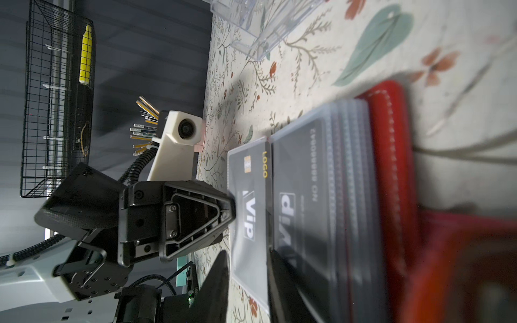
Give the distance from the end effector fingertips to the black Vip credit card seen at (248,212). Report lengths in centimetres. Round it. Digits only.
Answer: 3
